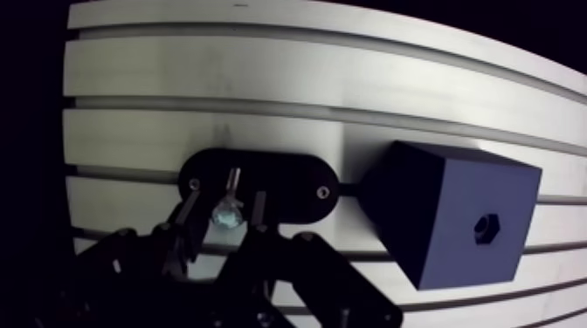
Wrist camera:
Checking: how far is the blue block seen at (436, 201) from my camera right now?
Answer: The camera sees the blue block seen at (436, 201) at a depth of 157 mm.
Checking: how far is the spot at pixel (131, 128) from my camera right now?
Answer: The camera sees the spot at pixel (131, 128) at a depth of 206 mm.
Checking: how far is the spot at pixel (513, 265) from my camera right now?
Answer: The camera sees the spot at pixel (513, 265) at a depth of 169 mm.
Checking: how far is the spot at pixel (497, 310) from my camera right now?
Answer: The camera sees the spot at pixel (497, 310) at a depth of 263 mm.
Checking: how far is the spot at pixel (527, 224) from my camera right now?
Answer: The camera sees the spot at pixel (527, 224) at a depth of 163 mm.
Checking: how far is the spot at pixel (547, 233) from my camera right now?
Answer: The camera sees the spot at pixel (547, 233) at a depth of 247 mm.
